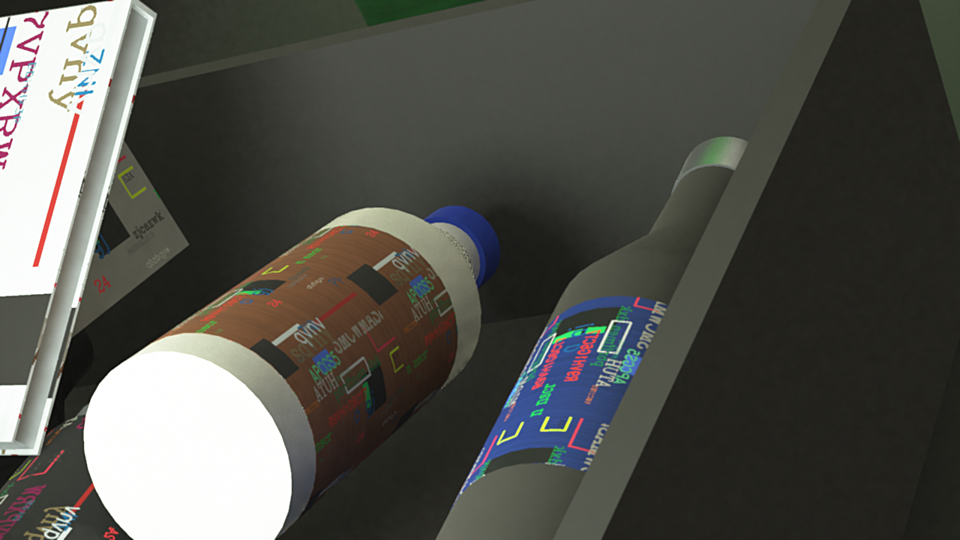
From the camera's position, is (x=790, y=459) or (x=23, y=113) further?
(x=23, y=113)

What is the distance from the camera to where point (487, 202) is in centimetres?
82.6

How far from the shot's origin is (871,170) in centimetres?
66.9

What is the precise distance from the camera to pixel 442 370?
28.13 inches

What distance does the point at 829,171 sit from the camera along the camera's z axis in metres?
0.633

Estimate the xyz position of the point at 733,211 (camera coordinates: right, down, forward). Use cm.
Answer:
(6.3, -1.4, 57.5)

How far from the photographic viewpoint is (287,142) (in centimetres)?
84.0

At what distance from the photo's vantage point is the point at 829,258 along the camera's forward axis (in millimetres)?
621

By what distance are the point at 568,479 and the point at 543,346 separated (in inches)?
2.74

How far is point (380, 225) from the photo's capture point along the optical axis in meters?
0.723

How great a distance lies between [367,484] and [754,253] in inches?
9.53

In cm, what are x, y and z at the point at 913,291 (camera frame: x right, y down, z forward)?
(12.8, 0.6, 69.0)

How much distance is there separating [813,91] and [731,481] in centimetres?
14.3

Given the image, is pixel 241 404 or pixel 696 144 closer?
pixel 241 404

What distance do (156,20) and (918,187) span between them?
774mm

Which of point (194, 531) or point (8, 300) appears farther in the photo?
point (8, 300)

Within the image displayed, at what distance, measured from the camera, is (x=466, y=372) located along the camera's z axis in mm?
822
